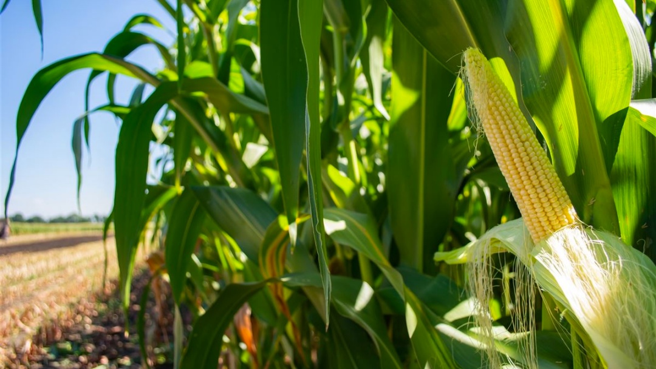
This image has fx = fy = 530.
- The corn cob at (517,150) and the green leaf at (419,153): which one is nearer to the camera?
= corn cob
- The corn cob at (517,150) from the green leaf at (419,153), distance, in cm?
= 25.7
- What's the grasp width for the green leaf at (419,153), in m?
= 0.080
